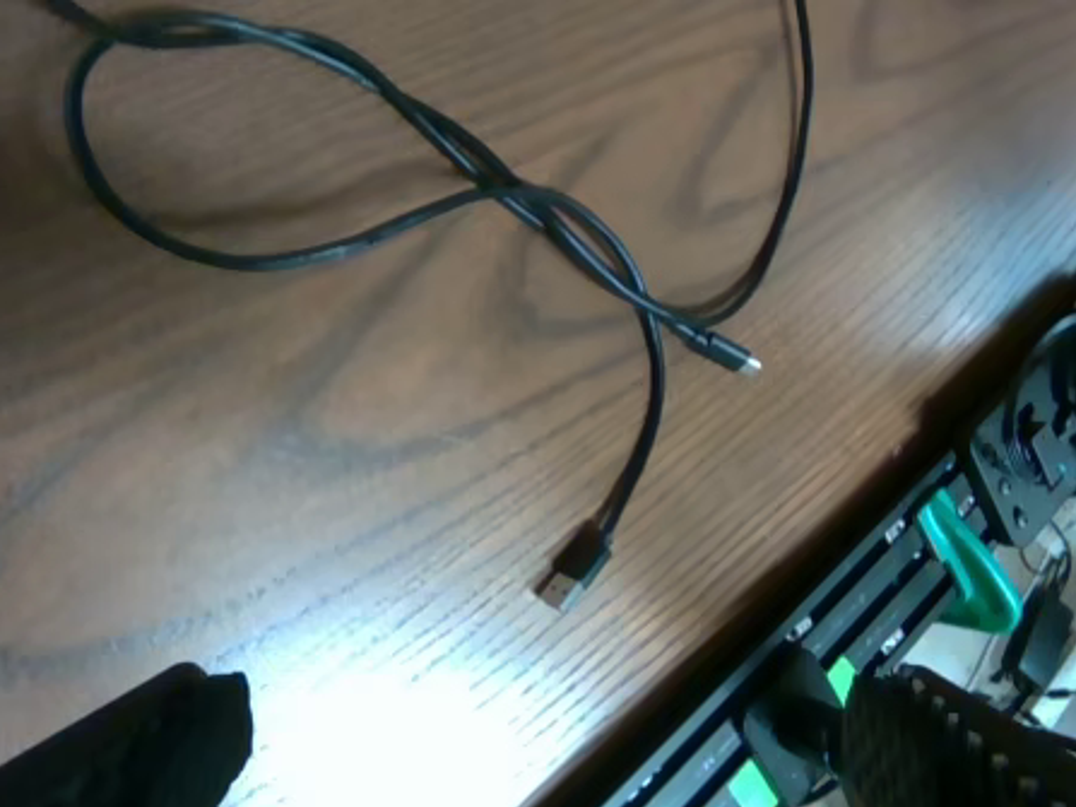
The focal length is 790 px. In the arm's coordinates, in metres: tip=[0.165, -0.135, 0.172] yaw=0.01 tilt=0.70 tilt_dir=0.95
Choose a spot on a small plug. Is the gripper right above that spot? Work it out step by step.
Small plug: pixel (581, 557)
Going straight down, the gripper lands at: (302, 576)
Gap right in the image ≈ 0.104 m
Gap up in the image ≈ 0.004 m
Image right, in the arm's axes = (cos(yaw), sin(yaw)) = (cos(0.01), sin(0.01)) = (1.000, 0.010)
Image up, in the arm's axes = (-sin(yaw), cos(yaw)) = (-0.010, 1.000)
Move = gap right * image right + gap up * image up = 0.104 * (1.000, 0.010) + 0.004 * (-0.010, 1.000) = (0.104, 0.005) m
Goal = tip + move = (0.165, -0.135) + (0.104, 0.005) = (0.269, -0.130) m
Distance to move = sqrt(0.104^2 + 0.005^2) = 0.104 m
Lined up (within 0.02 m)? 0.104 >= 0.02, so no
